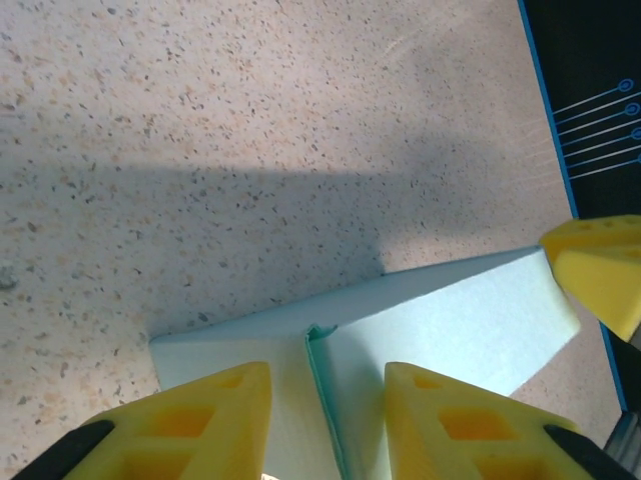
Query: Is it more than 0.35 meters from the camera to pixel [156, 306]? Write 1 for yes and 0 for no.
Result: 0
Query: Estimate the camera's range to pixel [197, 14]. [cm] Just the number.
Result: 20.3
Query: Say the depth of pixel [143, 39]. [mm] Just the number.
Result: 181
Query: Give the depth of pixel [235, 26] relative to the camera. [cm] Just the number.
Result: 21.9
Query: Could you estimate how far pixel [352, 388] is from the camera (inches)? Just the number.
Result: 3.4
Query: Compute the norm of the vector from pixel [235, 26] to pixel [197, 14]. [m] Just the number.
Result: 0.023
